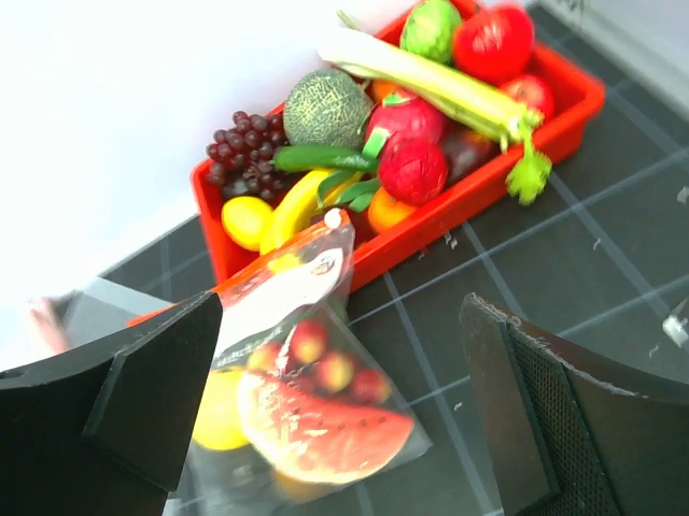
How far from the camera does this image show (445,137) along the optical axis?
44.4 centimetres

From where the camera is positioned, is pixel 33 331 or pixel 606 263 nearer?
pixel 606 263

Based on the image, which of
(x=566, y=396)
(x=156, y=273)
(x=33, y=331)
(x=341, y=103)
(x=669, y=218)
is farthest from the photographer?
(x=33, y=331)

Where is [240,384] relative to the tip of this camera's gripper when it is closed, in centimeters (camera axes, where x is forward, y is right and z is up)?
(19.5, -8.4, -8.6)

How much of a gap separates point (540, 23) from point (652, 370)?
18.05 inches

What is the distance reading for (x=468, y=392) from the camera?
39.5cm

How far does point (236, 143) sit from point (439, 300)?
0.317 m

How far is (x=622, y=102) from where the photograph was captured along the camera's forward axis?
1.493ft

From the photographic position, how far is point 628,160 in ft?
1.395

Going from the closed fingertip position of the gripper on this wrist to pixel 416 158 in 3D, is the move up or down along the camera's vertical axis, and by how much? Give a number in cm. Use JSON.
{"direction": "up", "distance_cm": 10.8}

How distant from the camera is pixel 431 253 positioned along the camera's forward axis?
1.556 feet

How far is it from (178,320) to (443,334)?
0.352 meters

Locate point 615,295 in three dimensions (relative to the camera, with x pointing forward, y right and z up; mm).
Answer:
(378, 243, -34)

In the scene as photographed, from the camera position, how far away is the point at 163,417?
0.344 ft

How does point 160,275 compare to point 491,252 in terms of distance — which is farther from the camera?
point 160,275

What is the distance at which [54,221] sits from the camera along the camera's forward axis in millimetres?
635

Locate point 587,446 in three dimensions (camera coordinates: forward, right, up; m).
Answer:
(0.074, 0.043, -0.034)

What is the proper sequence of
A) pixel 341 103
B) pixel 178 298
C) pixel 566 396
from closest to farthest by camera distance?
pixel 566 396, pixel 341 103, pixel 178 298

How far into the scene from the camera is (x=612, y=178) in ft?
1.391

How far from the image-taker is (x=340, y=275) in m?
0.383

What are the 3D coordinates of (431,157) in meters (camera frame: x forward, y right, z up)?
(0.386, 0.078, 0.092)

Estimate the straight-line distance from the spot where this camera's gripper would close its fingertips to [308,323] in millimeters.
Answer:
227

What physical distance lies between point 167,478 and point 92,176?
0.604 meters

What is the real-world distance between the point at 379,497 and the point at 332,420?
0.349 ft

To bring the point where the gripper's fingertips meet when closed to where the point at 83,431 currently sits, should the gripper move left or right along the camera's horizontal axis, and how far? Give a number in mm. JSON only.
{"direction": "left", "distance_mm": 43}

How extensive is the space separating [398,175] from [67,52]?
39.9 cm

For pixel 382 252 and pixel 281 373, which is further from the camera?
pixel 382 252
